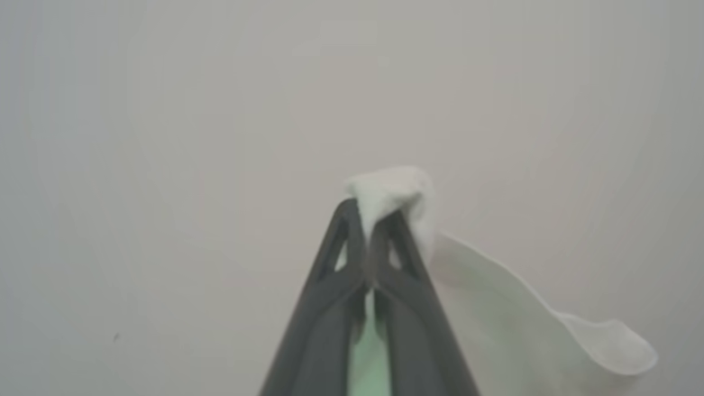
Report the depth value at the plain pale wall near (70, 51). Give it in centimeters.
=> 33
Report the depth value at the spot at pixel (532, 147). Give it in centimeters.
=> 35
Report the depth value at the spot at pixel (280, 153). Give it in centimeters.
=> 35
